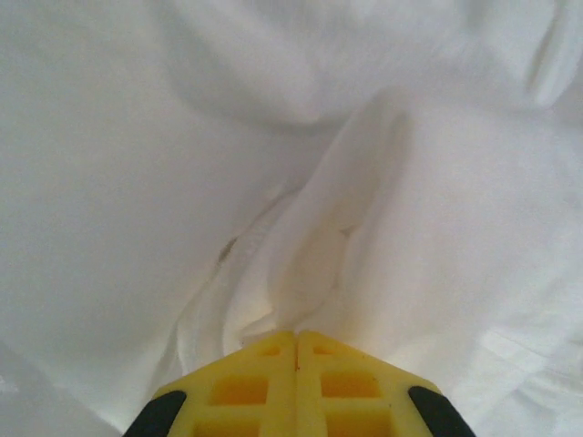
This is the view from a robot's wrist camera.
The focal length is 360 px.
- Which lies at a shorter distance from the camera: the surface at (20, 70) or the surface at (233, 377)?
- the surface at (233, 377)
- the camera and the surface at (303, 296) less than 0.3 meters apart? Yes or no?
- yes
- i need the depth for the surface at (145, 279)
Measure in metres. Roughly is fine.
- approx. 0.12 meters
